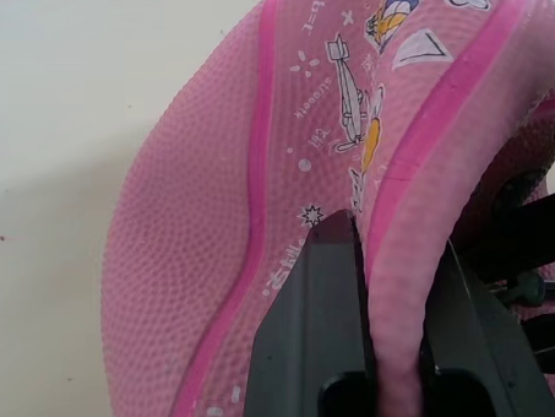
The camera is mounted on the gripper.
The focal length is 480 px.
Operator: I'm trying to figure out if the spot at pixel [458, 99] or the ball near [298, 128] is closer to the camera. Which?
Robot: the spot at pixel [458, 99]
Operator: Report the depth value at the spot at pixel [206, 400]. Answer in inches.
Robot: 3.7in
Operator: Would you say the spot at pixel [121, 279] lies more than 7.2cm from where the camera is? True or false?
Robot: true
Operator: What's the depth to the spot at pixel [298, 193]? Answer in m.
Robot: 0.115m
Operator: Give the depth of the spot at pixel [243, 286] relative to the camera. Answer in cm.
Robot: 11.0cm
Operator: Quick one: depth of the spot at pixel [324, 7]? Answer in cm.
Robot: 11.8cm
